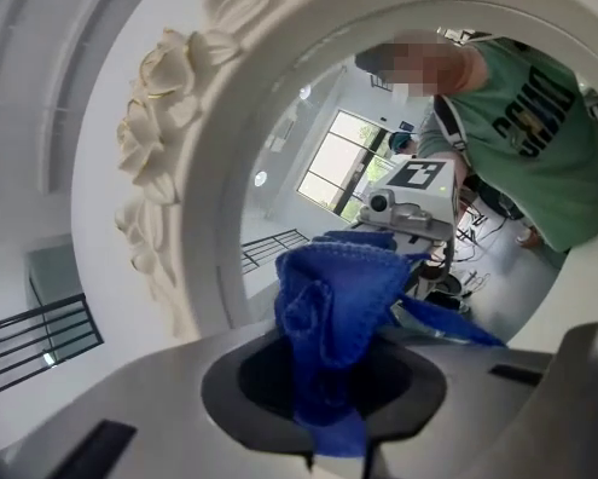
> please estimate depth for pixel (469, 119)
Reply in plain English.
314mm.
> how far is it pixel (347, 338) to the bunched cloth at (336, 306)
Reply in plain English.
The distance is about 16mm.
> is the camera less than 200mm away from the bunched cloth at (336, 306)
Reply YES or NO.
YES.
